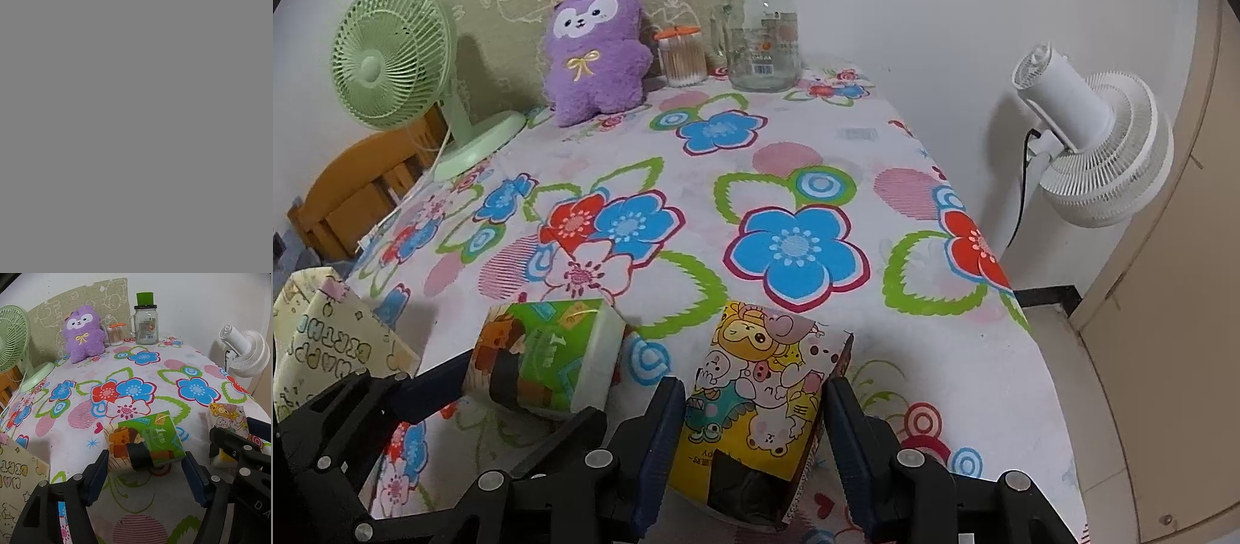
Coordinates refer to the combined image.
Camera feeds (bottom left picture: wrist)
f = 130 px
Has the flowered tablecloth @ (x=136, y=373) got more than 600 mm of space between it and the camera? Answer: nope
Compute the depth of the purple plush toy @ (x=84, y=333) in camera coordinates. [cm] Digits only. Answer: 32.9
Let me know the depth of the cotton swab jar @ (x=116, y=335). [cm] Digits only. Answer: 40.1
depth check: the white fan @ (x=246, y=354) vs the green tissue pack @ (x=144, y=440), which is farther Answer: white fan
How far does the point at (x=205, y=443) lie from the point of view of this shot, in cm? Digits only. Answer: 13.9
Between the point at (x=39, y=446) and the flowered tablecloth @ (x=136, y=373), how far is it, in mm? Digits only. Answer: 233
